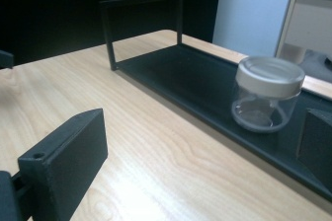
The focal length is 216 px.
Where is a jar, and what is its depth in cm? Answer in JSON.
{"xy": [268, 95], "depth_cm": 24.3}
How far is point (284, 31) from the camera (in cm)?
142.3
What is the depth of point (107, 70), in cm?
46.9
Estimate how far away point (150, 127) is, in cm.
31.7
